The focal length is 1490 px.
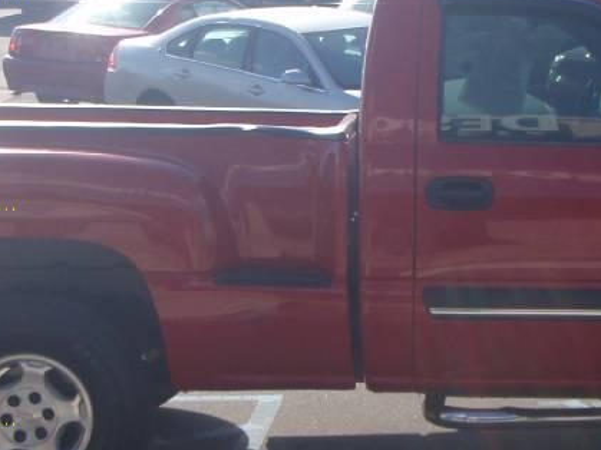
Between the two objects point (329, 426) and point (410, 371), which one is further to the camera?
point (329, 426)

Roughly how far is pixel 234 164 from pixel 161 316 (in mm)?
631

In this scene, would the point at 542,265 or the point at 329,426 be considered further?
the point at 329,426

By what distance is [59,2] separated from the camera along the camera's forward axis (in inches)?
1124

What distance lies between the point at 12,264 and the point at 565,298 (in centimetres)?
206

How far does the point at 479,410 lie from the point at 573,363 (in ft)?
1.29

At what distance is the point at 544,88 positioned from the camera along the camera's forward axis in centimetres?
550

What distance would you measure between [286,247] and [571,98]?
47.3 inches

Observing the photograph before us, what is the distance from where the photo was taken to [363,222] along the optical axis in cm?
541

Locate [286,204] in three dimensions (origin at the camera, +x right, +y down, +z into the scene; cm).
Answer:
(-5, -8, 550)

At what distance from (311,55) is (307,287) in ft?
23.2

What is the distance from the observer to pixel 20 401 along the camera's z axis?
5.66 meters

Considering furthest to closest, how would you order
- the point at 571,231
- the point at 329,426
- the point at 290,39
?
1. the point at 290,39
2. the point at 329,426
3. the point at 571,231

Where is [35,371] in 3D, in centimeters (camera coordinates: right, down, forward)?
(-98, 55, 564)

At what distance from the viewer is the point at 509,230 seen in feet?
17.5

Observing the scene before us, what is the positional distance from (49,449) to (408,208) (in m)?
1.63

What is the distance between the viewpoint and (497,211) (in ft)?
17.5

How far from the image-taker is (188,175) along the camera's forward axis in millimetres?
5509

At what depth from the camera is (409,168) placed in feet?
17.7

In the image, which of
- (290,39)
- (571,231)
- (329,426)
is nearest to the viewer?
(571,231)

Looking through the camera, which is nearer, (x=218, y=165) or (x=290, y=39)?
(x=218, y=165)

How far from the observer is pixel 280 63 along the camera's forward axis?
41.5ft

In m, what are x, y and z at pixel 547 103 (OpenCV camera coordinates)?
(0.92, -0.45, 5.49)
